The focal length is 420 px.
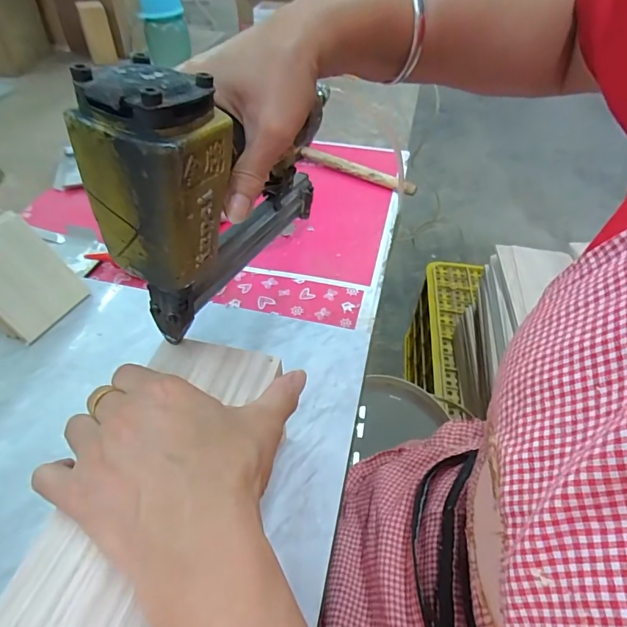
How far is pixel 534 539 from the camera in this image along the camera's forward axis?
14.8 centimetres

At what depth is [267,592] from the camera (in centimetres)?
15.6

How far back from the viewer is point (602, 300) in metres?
0.18

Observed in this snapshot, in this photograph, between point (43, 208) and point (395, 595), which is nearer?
point (395, 595)

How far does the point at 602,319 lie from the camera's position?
6.73 inches

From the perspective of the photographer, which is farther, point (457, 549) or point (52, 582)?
point (457, 549)

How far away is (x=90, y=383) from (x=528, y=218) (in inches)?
85.11

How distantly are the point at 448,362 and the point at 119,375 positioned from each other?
31.59 inches

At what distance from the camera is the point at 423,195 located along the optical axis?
6.418ft

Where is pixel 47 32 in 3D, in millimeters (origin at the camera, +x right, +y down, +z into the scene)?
(-728, -768, 1147)

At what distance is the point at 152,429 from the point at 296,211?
0.827 feet

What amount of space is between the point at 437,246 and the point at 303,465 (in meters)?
1.57

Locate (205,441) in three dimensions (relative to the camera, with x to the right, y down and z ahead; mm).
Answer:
(-53, 62, 204)

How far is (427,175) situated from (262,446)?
201.9 cm

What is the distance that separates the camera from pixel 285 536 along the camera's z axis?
32.3 centimetres

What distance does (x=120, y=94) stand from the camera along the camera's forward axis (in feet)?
0.55

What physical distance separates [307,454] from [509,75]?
0.34 metres

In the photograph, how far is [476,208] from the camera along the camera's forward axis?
205.1cm

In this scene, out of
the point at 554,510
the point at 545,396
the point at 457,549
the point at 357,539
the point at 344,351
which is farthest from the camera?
the point at 344,351

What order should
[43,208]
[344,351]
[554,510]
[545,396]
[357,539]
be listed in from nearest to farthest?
[554,510], [545,396], [357,539], [344,351], [43,208]

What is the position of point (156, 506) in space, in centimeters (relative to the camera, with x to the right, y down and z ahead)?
(-6.7, 8.3, 17.9)

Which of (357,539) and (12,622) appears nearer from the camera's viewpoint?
(12,622)

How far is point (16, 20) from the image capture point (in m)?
1.05
